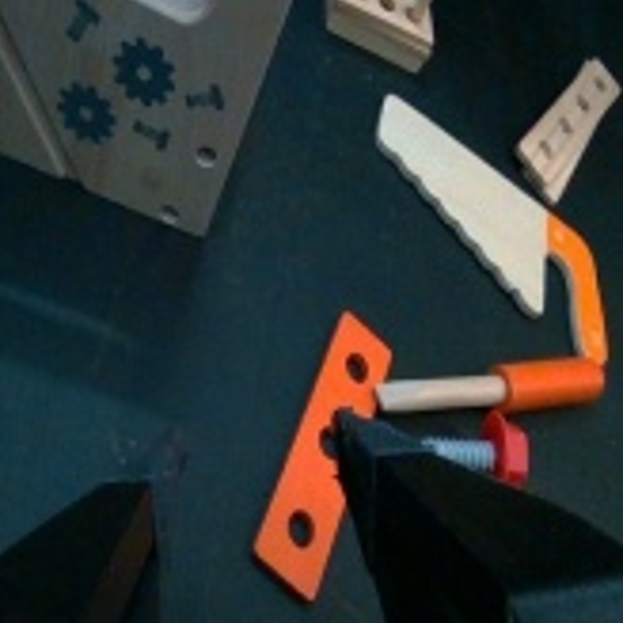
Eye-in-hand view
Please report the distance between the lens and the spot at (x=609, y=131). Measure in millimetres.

521 mm

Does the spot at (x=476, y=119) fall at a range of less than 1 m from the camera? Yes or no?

yes

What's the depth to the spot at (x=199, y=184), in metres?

0.271 m

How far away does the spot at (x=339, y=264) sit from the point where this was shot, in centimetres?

33.1 cm

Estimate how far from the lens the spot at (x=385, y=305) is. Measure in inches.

13.2 in

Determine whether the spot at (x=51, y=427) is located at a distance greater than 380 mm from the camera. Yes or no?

no

